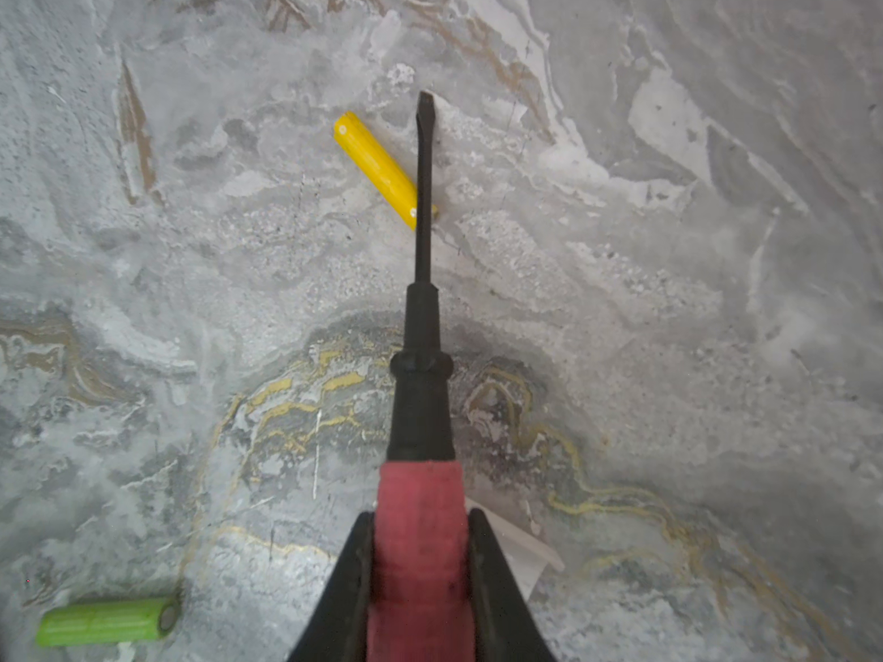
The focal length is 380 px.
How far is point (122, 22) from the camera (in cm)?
14.4
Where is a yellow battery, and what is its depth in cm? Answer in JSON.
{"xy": [355, 139], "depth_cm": 12.3}
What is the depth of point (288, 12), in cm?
13.6
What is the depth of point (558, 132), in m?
0.12
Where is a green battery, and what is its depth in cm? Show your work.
Location: (121, 620)
Opposite edges: (39, 627), (178, 617)
Size in the image = sqrt((178 - 39)^2 + (627 - 617)^2) = 139 px
Physical size ≈ 4.4 cm
Distance = focal length * physical size / size in the image = 380 * 4.4 / 139 = 12.0 cm
